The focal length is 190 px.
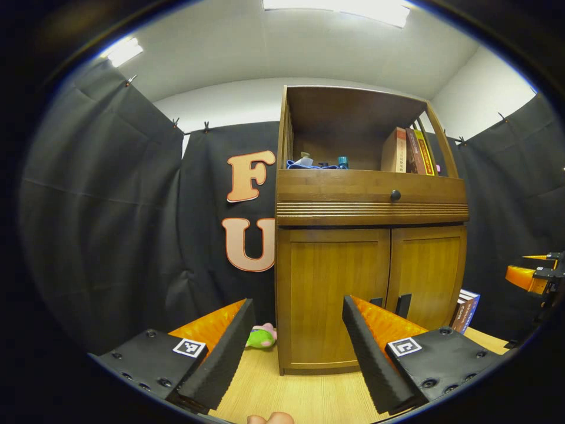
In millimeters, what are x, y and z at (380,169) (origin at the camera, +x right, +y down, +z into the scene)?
(469, -237, 799)

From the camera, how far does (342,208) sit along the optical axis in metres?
0.416

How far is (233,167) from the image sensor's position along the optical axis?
40.99 inches

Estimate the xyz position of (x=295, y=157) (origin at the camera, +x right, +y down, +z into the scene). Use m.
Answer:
(0.059, -0.289, 0.844)

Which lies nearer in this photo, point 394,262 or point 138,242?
point 394,262

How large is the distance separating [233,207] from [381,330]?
0.985 metres

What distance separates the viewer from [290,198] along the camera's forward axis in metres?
0.437

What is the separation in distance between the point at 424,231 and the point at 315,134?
0.721 m

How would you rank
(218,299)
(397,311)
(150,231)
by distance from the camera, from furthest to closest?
(218,299)
(150,231)
(397,311)

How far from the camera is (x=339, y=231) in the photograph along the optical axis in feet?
1.370

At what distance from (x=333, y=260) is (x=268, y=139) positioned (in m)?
0.929

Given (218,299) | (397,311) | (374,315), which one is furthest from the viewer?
(218,299)

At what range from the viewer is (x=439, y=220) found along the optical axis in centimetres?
38.0

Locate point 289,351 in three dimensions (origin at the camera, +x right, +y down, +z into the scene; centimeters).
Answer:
(0.9, 44.9, 39.4)

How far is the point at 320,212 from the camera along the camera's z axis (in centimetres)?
42.1

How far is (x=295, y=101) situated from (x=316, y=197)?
1.815ft

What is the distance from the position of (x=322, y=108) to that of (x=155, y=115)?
36.44 inches

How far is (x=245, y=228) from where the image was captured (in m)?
0.980

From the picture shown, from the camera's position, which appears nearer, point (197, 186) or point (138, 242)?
point (138, 242)

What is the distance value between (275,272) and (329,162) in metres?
0.637

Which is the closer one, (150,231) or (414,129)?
(414,129)

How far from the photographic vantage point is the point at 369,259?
0.404 meters

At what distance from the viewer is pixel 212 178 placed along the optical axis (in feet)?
3.440
